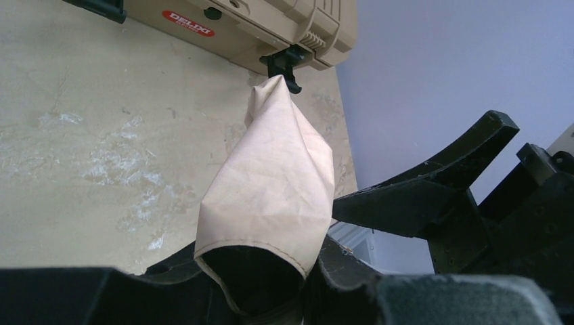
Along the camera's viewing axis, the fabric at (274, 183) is 8.1 centimeters out.
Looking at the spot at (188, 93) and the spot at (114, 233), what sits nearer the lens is the spot at (114, 233).
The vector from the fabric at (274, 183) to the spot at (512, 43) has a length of 64.9 centimeters.
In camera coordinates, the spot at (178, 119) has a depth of 48.0 centimeters.
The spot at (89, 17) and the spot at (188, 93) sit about 16.3 centimeters from each other.
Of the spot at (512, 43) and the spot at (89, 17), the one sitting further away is the spot at (512, 43).
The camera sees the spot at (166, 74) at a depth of 46.9 centimeters.
